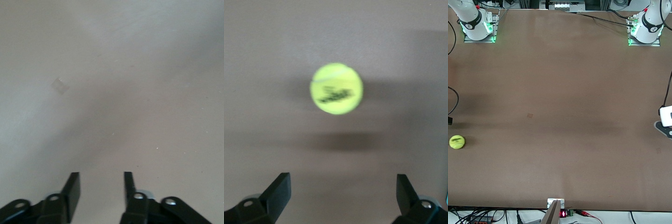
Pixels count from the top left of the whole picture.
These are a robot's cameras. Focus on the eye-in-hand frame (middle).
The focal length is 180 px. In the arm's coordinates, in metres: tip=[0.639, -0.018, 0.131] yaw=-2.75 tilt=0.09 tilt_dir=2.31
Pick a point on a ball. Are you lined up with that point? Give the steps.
Ball: pixel (336, 89)
Spot straight below the gripper: (347, 133)
Error right in the picture ≈ -0.008 m
Error up in the picture ≈ 0.077 m
Picture right, in the arm's axes = (cos(yaw), sin(yaw)) = (cos(-2.75), sin(-2.75)) = (-0.924, -0.382)
Picture up, in the arm's axes = (-sin(yaw), cos(yaw)) = (0.382, -0.924)
Move = error right · picture right + error up · picture up = -0.008 · (-0.924, -0.382) + 0.077 · (0.382, -0.924) = (0.037, -0.068) m
Goal = tip + move = (0.639, -0.018) + (0.037, -0.068) = (0.676, -0.086) m
Distance to move = √(0.037² + (-0.068)²) = 0.077 m
Lined up (within 0.02 m)? 0.077 ≥ 0.02, so no
